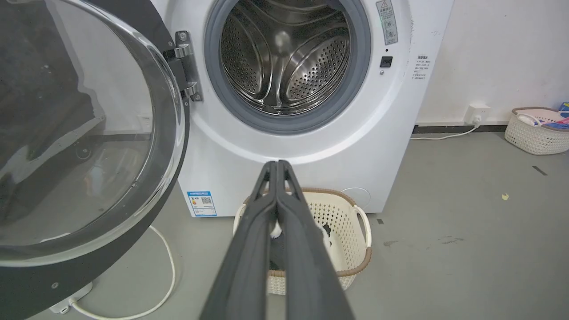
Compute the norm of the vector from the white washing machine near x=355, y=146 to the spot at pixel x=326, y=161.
8.0 cm
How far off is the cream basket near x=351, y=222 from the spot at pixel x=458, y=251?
34.1 cm
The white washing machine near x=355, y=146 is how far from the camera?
53.1 cm
